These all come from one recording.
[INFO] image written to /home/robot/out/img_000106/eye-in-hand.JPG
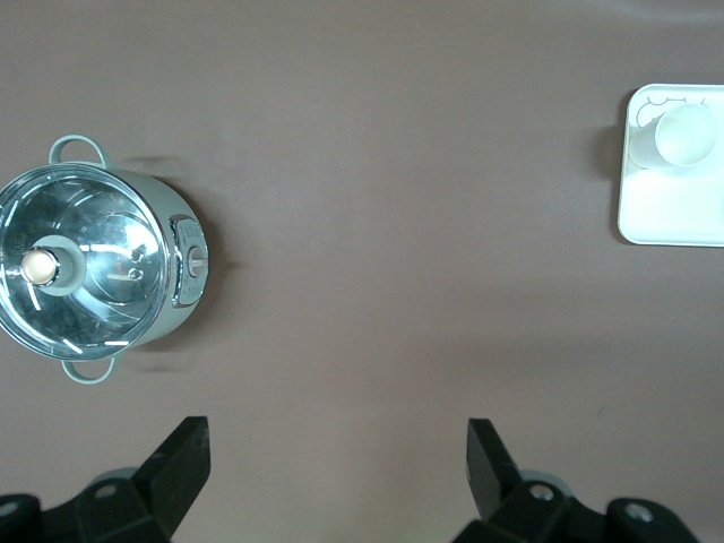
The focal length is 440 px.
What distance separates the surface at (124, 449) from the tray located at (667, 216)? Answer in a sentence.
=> The tray located at (667, 216) lies at a distance from the surface at (124, 449) of about 896mm.
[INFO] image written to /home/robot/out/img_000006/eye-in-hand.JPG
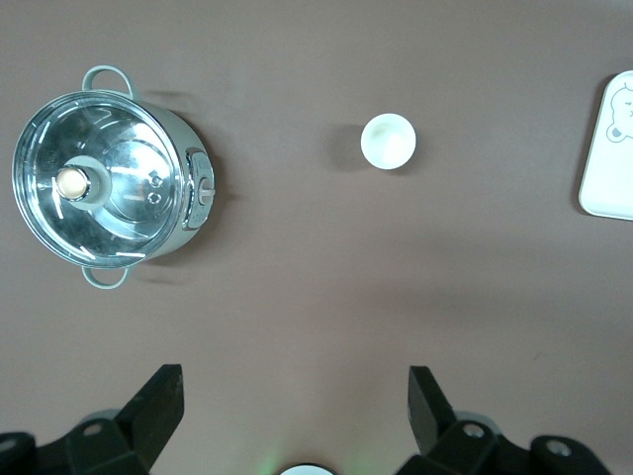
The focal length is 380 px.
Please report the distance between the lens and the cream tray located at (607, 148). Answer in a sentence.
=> The depth of the cream tray located at (607, 148) is 601mm.
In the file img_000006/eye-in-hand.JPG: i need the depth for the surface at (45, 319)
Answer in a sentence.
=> Seen from the camera, the surface at (45, 319) lies at a depth of 706mm.
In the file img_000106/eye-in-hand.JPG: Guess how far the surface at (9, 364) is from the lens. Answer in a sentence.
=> Seen from the camera, the surface at (9, 364) lies at a depth of 688mm.
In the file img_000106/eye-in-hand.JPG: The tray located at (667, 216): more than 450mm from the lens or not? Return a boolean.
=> true
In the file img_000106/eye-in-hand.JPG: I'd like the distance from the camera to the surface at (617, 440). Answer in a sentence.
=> Relative to the camera, the surface at (617, 440) sits at a depth of 661mm.
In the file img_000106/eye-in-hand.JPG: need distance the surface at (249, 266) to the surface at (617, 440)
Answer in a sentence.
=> The vector from the surface at (249, 266) to the surface at (617, 440) has a length of 618mm.
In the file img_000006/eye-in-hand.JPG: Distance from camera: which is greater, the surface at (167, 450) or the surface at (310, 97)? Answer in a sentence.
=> Measured from the camera, the farther of the surface at (167, 450) and the surface at (310, 97) is the surface at (167, 450).
